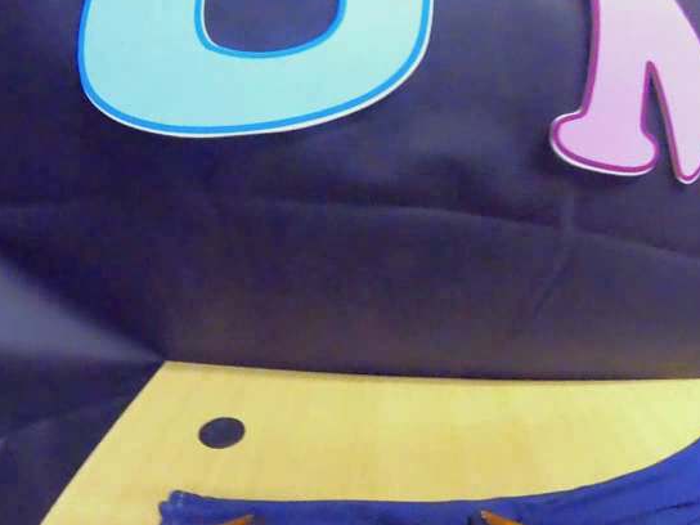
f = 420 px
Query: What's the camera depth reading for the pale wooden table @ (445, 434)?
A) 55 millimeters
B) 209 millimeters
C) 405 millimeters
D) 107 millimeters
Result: C
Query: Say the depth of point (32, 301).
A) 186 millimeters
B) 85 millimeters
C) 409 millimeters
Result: C
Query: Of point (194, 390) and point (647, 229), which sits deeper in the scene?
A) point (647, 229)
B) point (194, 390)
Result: B
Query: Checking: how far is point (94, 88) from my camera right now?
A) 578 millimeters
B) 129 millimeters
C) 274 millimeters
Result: C
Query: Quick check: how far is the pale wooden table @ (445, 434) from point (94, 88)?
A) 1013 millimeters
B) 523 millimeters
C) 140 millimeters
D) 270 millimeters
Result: B
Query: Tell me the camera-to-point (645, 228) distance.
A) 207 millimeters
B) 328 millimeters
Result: B
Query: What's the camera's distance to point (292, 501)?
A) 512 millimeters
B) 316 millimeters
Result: B
